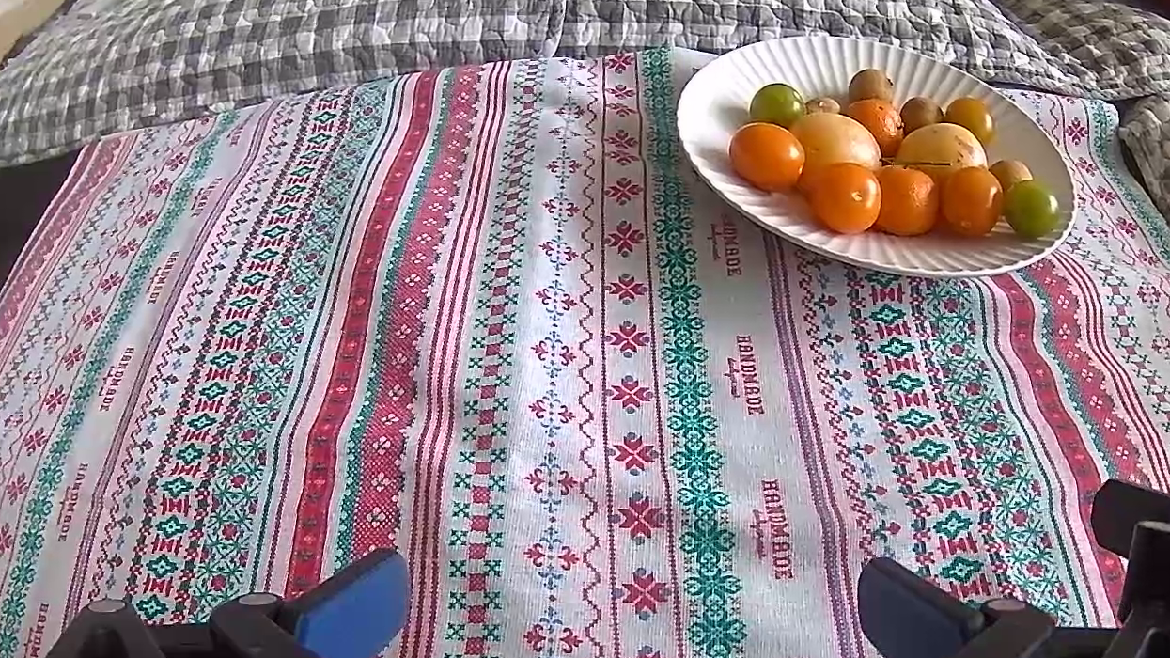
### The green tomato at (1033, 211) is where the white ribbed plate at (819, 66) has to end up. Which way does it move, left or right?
right

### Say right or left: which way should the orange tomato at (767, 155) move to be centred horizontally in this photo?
left

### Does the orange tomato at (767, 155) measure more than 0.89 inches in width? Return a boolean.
True

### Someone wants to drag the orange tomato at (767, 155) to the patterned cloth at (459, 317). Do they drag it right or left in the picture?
left

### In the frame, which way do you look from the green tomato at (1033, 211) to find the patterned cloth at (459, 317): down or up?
down

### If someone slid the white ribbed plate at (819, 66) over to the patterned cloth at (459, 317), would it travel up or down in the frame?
down

